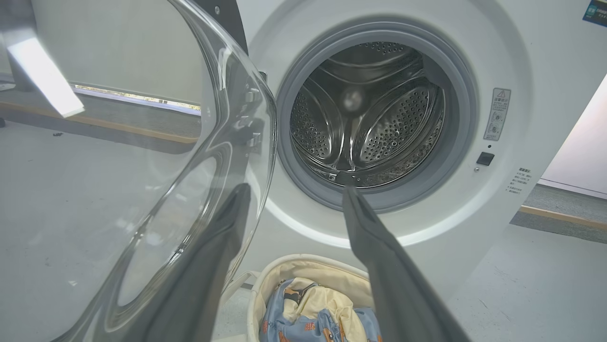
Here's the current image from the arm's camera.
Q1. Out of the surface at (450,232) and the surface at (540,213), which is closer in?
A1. The surface at (450,232).

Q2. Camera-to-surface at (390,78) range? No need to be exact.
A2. Approximately 68 cm.

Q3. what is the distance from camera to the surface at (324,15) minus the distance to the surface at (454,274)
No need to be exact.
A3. Approximately -17 cm.

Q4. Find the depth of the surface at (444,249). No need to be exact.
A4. Approximately 47 cm.

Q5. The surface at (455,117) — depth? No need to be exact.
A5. Approximately 38 cm.

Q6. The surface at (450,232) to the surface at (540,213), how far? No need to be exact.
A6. Approximately 113 cm.

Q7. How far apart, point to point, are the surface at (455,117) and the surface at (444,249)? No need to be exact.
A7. Approximately 27 cm.

